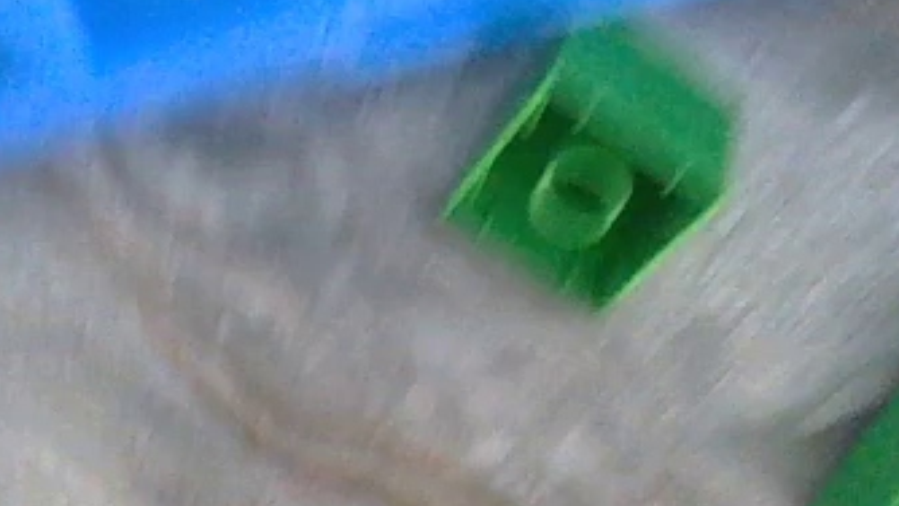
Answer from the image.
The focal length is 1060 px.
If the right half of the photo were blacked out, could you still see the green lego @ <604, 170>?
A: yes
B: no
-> B
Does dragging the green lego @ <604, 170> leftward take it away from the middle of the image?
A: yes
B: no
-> B
